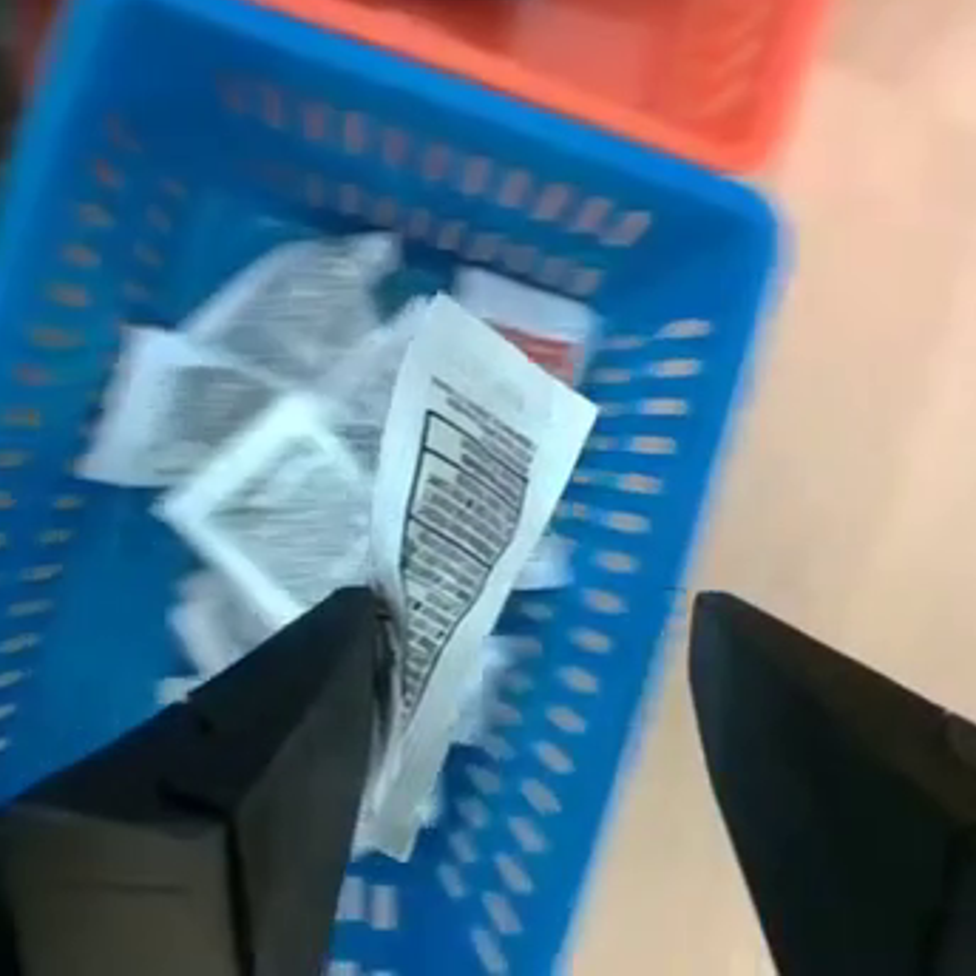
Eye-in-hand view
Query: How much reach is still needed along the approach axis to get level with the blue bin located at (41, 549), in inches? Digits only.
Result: 2.2
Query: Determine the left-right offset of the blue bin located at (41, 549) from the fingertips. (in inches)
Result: left by 3.3
